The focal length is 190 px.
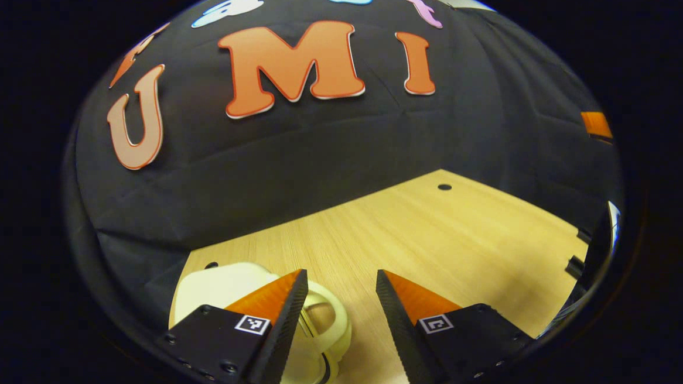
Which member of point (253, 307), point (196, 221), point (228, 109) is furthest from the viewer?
point (196, 221)

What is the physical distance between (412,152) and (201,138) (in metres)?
0.711

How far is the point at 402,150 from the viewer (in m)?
0.662

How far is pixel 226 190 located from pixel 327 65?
49.5cm

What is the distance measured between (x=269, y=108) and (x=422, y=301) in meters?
0.510

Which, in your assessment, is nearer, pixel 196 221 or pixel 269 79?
pixel 269 79

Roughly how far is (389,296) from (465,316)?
50mm

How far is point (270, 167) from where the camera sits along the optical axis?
19.62 inches

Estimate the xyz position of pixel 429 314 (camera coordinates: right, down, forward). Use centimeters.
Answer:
(4.4, 6.8, 6.6)

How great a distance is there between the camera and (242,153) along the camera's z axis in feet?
1.455

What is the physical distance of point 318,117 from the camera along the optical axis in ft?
1.587

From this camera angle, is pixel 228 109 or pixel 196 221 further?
pixel 196 221

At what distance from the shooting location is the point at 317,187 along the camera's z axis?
1.947 ft

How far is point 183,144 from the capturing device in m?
0.350

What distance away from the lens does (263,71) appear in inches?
13.75

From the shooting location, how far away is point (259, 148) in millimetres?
460

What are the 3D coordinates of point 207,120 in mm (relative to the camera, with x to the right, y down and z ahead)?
(-340, -210, 357)
